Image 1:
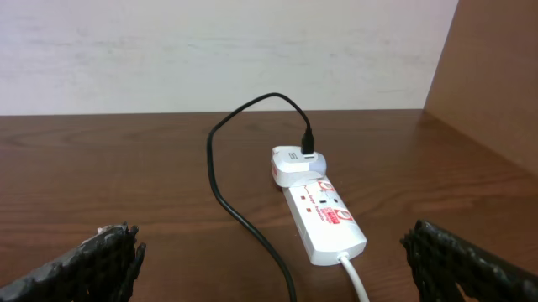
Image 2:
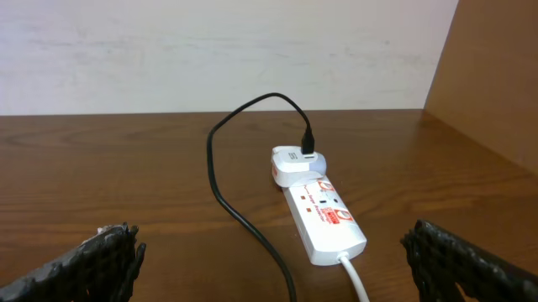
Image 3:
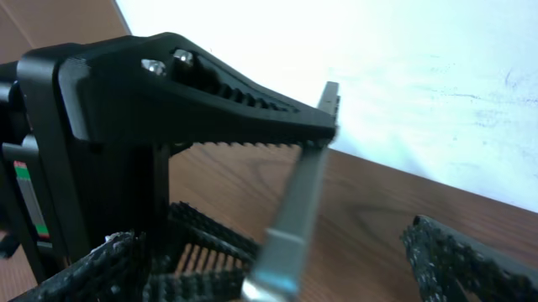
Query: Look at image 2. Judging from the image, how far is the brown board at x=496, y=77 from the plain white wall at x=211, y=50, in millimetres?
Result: Roughly 557 mm.
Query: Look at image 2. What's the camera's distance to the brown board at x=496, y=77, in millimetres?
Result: 518 mm or so.
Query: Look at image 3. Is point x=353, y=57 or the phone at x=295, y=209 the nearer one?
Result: The phone at x=295, y=209 sits closer.
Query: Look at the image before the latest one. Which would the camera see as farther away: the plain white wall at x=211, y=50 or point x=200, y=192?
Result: The plain white wall at x=211, y=50, by depth.
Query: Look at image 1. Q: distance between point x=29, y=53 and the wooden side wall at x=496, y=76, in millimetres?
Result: Close to 873 mm.
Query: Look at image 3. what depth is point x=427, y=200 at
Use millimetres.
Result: 369 mm or so.
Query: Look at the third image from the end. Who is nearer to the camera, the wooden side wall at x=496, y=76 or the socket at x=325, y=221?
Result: The socket is the nearer one.
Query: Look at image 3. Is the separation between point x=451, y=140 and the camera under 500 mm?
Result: Yes
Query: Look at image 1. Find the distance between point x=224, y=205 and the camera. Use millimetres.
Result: That's 350 mm.
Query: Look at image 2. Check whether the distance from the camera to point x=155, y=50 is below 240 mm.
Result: No
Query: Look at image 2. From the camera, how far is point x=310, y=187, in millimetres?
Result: It's roughly 357 mm from the lens.
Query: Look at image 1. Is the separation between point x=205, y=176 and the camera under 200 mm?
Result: No
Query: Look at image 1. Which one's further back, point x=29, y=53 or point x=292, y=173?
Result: That would be point x=29, y=53.
